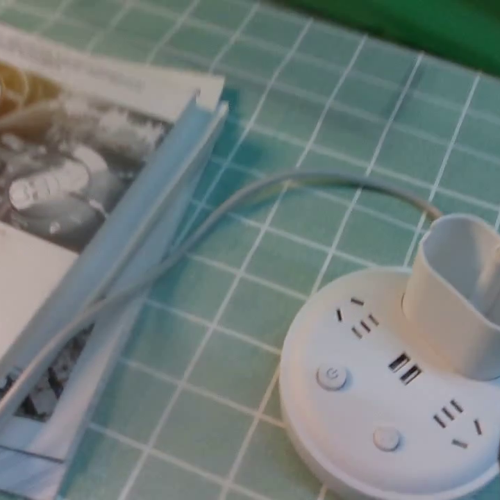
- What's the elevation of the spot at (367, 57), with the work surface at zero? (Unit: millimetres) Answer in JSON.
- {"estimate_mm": 0}
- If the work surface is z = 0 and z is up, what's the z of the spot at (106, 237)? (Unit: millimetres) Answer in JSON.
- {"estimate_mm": 32}
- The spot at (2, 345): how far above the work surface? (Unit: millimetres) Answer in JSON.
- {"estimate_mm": 37}
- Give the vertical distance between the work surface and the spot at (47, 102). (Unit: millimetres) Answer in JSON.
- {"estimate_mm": 38}
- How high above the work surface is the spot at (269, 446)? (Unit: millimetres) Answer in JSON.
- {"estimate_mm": 0}
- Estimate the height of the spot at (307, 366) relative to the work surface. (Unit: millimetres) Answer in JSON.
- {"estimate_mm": 31}
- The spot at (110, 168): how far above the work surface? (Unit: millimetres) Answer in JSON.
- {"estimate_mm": 38}
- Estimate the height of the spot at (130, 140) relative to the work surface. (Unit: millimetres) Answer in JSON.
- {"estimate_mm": 39}
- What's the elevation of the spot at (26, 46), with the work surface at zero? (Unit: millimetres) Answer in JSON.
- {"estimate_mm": 37}
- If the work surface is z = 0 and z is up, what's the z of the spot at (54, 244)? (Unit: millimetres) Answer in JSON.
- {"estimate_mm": 37}
